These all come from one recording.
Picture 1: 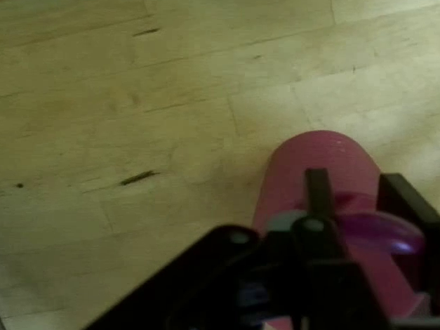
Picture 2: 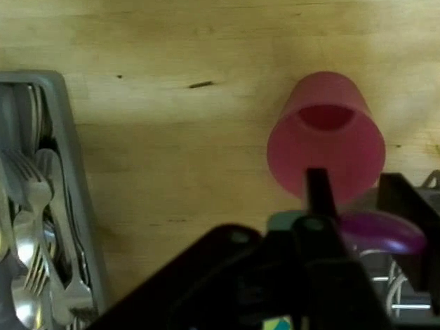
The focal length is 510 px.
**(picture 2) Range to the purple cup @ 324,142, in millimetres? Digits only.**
342

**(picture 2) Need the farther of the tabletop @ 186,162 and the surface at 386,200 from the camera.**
tabletop @ 186,162

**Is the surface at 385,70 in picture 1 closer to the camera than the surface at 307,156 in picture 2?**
Yes.

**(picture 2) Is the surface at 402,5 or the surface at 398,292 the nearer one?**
surface at 402,5

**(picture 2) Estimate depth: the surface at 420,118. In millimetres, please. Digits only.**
391

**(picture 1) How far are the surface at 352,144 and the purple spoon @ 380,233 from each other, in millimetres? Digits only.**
119

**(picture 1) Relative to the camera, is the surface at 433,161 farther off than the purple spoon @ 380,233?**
Yes.

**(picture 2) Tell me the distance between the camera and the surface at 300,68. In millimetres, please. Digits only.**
389

